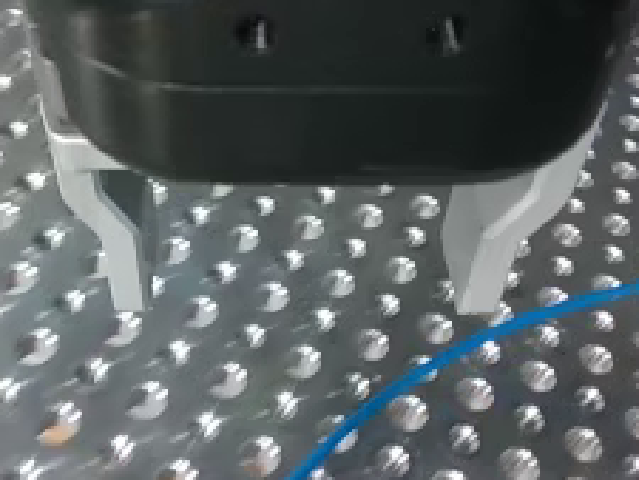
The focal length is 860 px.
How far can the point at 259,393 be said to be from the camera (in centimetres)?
20.1

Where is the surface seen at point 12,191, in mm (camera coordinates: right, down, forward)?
(-80, -13, 219)

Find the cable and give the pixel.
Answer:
(538, 313)

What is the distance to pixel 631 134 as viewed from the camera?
31.2 centimetres

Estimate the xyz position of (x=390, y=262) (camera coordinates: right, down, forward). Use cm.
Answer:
(1.9, 0.6, 24.0)

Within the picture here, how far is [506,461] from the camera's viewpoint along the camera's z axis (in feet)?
0.684

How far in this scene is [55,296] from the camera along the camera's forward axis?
20.2 cm

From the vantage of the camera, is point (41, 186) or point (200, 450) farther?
point (41, 186)

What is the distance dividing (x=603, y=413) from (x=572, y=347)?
19 millimetres

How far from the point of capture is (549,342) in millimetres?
238

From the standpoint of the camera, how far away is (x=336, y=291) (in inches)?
8.97

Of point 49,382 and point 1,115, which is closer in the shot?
point 49,382

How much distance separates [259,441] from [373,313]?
0.167 feet

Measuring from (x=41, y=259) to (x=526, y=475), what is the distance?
127mm

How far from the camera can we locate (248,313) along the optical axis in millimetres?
215

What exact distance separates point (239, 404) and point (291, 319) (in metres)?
0.029

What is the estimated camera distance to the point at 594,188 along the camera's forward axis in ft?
0.940
